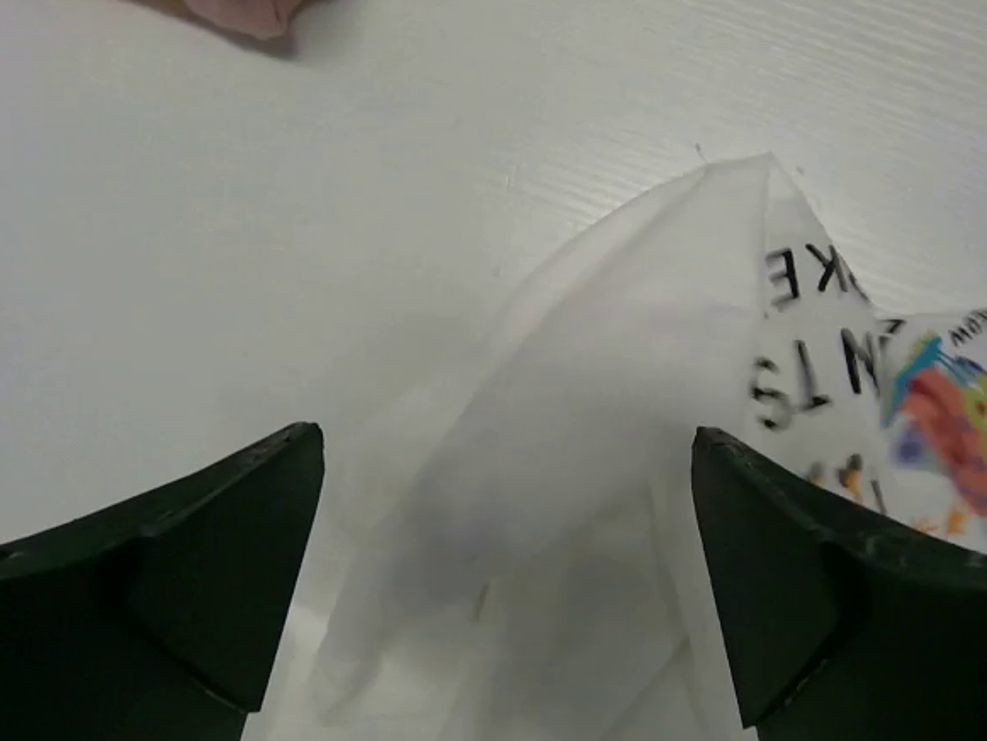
(1) Left/right offset of the cloth at (x=527, y=471) with respect to the end effector?
Solution: right 0.5cm
(2) Along the gripper's pointing direction, how far is the fingertip plane from the cloth at (x=527, y=471)?
Solution: 4.9cm
